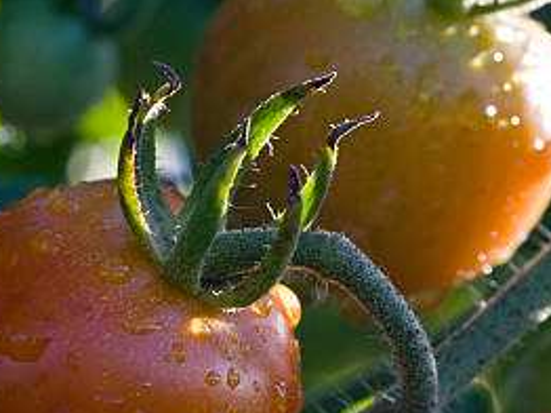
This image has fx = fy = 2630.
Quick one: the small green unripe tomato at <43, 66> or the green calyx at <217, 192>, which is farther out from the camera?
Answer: the small green unripe tomato
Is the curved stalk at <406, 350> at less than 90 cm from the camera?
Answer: yes
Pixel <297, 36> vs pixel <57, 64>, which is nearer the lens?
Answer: pixel <297, 36>
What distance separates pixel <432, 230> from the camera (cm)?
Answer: 40.7 cm
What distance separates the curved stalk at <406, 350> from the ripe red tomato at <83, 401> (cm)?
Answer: 4.6 cm
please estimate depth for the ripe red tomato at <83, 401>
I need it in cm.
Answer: 35.4 cm
